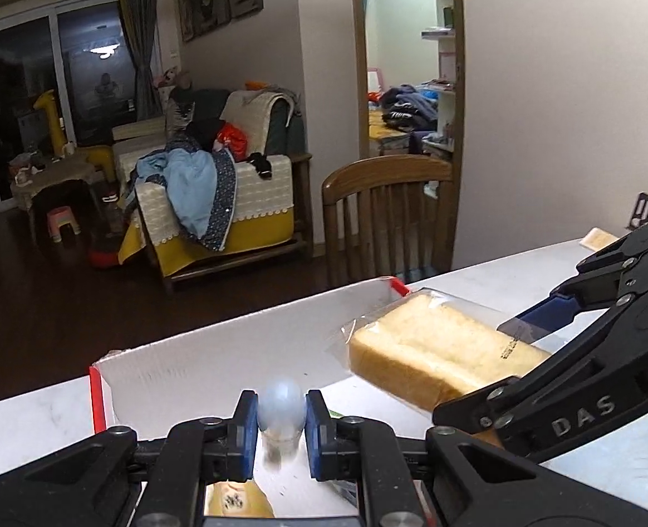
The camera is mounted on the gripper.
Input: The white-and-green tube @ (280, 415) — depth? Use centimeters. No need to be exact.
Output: 13 centimeters
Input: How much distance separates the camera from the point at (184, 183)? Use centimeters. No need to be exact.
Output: 159 centimeters
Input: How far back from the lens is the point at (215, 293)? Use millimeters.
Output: 1941 millimeters
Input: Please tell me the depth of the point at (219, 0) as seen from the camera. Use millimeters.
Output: 2436 millimeters
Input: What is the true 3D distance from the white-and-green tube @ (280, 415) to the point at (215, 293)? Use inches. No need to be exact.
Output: 74 inches
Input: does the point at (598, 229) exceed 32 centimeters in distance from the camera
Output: Yes
